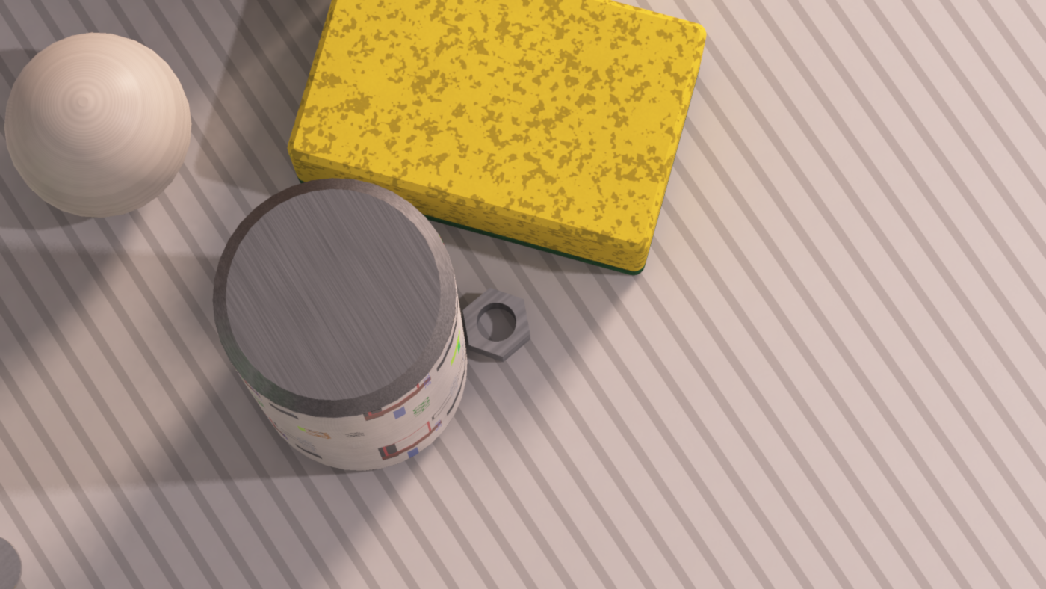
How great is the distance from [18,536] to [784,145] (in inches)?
10.60

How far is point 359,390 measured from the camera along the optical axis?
74.5 centimetres

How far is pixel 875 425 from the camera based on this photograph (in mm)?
865

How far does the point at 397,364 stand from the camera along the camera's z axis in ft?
2.448

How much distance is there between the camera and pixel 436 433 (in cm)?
85.2

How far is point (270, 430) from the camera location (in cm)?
86.6

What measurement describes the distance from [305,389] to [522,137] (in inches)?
5.30

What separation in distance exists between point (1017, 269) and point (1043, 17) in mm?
83

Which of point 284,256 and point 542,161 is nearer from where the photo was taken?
point 284,256

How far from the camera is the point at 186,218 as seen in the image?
0.879 metres

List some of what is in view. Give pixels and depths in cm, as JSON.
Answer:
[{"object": "sponge", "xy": [506, 116], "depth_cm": 84.3}, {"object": "nut", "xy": [492, 303], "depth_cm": 86.3}]

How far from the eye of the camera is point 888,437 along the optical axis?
0.864m

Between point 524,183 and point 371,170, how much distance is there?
0.152ft

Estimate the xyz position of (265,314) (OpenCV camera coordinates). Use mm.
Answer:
(-69, 5, 749)

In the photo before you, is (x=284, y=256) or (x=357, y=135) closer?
(x=284, y=256)

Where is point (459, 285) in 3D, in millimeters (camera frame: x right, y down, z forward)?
(-20, -3, 874)

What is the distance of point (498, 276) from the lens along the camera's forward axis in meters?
0.875
